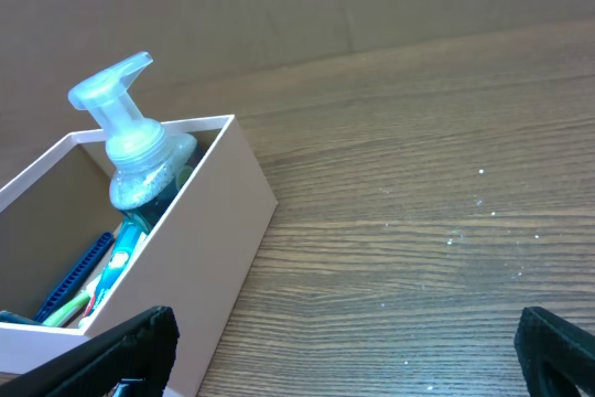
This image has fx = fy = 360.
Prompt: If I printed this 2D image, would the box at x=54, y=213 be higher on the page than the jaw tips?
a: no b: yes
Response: b

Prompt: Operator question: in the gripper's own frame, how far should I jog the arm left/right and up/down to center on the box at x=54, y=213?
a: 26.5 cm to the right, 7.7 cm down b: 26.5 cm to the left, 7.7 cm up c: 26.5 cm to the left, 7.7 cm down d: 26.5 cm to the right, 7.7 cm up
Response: c

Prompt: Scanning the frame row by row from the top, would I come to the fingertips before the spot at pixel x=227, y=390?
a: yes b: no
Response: a

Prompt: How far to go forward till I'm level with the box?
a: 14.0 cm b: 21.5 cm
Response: b

